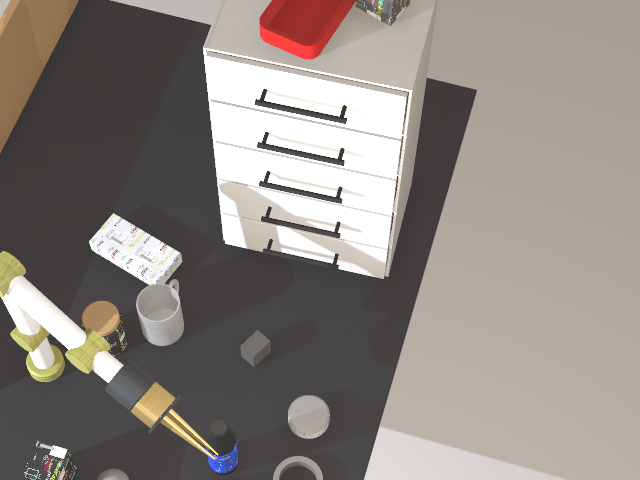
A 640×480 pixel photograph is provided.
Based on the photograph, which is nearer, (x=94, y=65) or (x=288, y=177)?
(x=288, y=177)

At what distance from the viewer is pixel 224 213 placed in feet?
8.703

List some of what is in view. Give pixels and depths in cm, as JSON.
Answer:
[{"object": "block", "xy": [255, 348], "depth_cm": 258.7}, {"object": "can", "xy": [308, 416], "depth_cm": 253.0}]

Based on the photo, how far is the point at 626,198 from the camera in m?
3.904

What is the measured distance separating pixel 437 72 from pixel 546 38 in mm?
403

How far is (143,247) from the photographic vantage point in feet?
8.905

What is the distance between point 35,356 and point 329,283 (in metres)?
0.642

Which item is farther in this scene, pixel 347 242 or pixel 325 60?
pixel 347 242

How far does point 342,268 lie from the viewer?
8.941 ft

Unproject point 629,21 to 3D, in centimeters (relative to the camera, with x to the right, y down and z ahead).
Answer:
(105.3, -74.3, 425.9)

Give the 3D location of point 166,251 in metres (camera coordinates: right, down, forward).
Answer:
(-0.332, 0.025, 2.710)

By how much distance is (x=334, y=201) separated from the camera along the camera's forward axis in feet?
7.966

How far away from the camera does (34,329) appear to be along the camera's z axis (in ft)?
7.974

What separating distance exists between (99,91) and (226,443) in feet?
3.304

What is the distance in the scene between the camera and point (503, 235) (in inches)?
150.81

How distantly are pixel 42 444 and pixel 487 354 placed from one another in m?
1.598

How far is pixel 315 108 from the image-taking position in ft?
7.352

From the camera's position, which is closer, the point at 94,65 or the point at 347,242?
the point at 347,242
